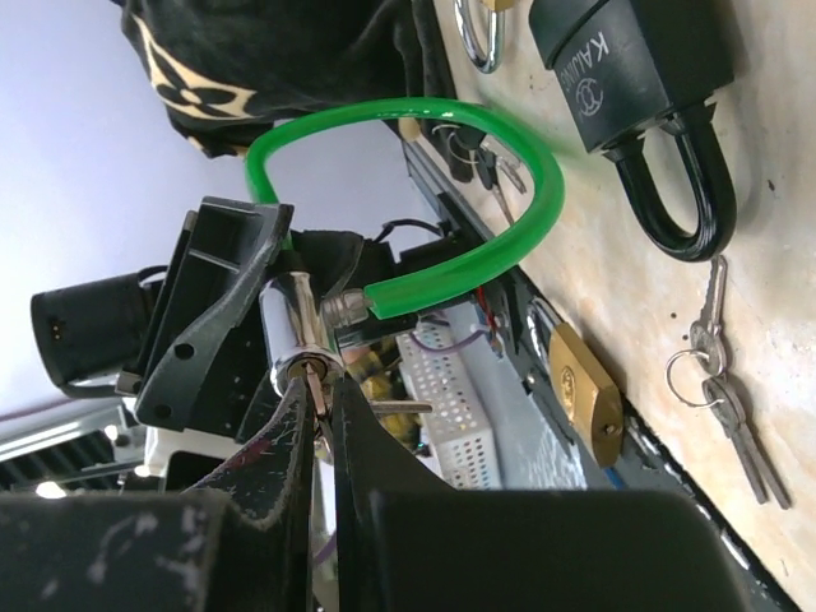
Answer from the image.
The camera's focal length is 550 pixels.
Which side of the fingers is the small key at column 705, row 332 on, and how far over? Report lengths in inches.
Answer:
right: 4.7
How far left or right should I steer the arm to line up with the brass padlock at column 584, row 388? Report lengths in inches.
Answer:
right: 4.9
How far left/right must the TCP travel to sit in line with the black padlock at column 638, row 58? Report lengths in inches.
Answer:
right: 2.9
Along the gripper's pointing direction, how far is the fingertip plane from the small key at column 705, row 332? Report lengths in inches.
Answer:
1.1
